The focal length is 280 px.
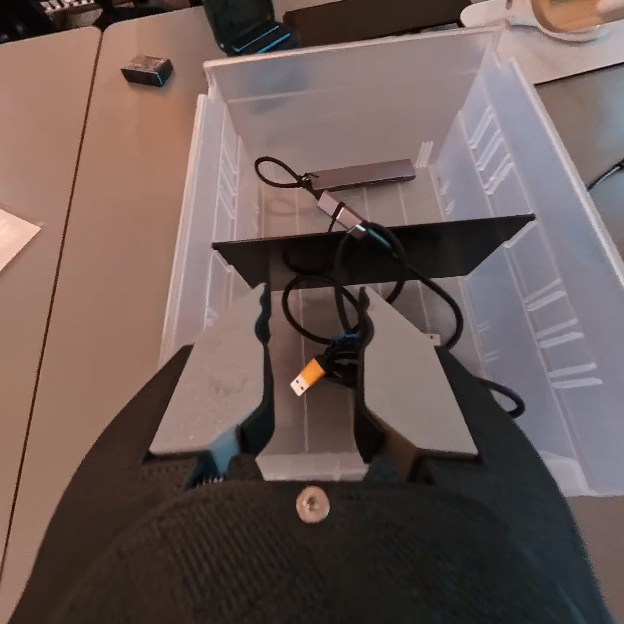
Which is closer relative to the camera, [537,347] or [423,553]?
[423,553]

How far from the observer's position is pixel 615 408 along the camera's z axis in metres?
0.124

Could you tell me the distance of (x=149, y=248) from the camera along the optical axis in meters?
0.276

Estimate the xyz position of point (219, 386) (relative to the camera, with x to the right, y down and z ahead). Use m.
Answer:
(-0.026, 0.021, 0.078)

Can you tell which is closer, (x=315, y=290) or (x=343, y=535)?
(x=343, y=535)

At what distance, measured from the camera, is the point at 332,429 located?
0.673 feet

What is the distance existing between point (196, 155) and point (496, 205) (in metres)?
0.206

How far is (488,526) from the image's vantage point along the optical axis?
47 mm

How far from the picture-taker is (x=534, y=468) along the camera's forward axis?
0.058m

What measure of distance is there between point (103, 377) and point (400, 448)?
0.259 meters

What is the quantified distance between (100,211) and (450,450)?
1.233 feet

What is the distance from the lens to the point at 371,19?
0.379 metres

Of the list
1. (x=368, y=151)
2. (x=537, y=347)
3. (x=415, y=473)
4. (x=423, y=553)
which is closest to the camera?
(x=423, y=553)

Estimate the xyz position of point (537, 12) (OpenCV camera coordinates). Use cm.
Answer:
(18.3, -24.2, 22.1)

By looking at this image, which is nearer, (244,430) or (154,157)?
(244,430)

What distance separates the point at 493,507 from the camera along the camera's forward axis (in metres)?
0.052

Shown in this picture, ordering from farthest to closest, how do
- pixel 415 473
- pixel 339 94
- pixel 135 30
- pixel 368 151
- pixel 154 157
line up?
pixel 135 30 > pixel 154 157 > pixel 368 151 > pixel 339 94 > pixel 415 473

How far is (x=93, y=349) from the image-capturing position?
0.243m

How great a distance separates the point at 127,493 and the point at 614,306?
7.54 inches

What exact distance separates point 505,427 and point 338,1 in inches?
22.94

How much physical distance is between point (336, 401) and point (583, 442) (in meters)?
0.140

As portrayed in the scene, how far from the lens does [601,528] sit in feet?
0.557

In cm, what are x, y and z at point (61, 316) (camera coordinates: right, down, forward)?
(-23.0, 0.5, 25.7)
